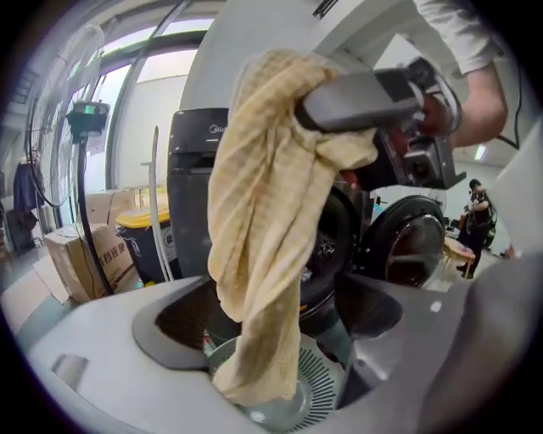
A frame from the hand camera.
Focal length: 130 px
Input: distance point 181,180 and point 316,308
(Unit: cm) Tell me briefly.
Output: Measured point to point, point 181,180 and point 316,308 are 56.5 cm apart.
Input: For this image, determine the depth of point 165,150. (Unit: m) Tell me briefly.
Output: The camera is separated from point 165,150 by 0.892 m.
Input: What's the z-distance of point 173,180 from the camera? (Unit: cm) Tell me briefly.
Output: Point 173,180 is at a depth of 19.4 cm.
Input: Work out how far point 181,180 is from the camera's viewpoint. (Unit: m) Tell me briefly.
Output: Point 181,180 has a depth from the camera of 0.198 m.
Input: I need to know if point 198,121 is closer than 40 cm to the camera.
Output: Yes.
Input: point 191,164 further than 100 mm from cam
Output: Yes.
